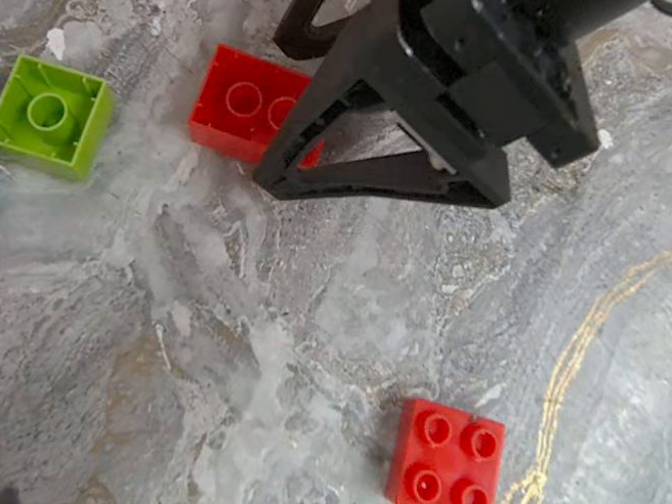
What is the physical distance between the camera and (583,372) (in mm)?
263

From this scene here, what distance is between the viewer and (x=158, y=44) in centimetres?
26.6

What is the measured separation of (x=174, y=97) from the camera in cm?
26.3

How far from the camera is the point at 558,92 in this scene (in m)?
0.169

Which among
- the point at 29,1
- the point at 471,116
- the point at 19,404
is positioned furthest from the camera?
the point at 29,1

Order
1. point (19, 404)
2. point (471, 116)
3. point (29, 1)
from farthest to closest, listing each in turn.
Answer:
point (29, 1) > point (19, 404) > point (471, 116)

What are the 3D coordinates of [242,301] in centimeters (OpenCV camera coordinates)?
(-3.3, 1.5, 25.3)

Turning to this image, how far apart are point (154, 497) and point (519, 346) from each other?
13.4 cm

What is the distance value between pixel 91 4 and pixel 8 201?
78 millimetres

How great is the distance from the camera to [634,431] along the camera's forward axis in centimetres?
26.1

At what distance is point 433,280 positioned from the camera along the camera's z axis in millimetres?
262

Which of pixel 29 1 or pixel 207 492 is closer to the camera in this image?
pixel 207 492

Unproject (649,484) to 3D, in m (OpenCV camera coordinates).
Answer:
(0.112, 0.075, 0.258)

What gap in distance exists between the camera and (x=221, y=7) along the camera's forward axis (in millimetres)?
272

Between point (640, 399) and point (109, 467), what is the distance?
0.614 feet

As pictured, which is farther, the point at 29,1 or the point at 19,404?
the point at 29,1

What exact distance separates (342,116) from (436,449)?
105 mm

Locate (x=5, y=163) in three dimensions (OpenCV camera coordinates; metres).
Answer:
(-0.119, -0.031, 0.252)

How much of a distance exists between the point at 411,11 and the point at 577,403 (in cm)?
15.5

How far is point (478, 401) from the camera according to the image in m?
0.256

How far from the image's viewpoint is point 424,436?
23.1 centimetres

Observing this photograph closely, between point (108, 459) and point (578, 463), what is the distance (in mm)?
160

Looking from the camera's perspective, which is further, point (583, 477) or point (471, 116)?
point (583, 477)
